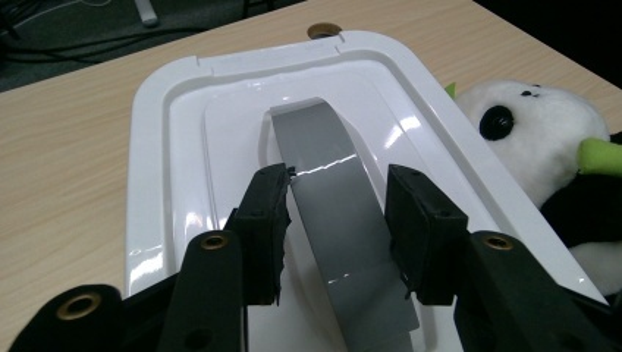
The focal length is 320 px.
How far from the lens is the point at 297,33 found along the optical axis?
1.427ft

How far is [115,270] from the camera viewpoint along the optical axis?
0.824 ft

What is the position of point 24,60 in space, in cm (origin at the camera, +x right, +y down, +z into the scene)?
(-122.5, -49.3, 135.2)

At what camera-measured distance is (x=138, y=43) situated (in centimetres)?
143.4

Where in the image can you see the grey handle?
(333, 220)

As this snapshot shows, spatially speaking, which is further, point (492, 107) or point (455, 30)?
point (455, 30)

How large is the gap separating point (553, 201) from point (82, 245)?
13.76 inches

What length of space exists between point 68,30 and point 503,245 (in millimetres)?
1962

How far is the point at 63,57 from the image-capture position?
1.366 m

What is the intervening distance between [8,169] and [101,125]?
3.51 inches

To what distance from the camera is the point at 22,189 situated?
0.290 metres

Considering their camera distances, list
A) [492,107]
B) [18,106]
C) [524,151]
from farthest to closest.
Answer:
1. [18,106]
2. [492,107]
3. [524,151]

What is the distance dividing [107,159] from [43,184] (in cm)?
5.7

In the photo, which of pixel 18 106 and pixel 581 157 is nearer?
pixel 581 157

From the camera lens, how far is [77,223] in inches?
10.74

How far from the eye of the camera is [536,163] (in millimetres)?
196

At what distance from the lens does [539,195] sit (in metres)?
0.199

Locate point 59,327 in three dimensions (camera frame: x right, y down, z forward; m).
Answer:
(-0.041, 0.025, 0.051)
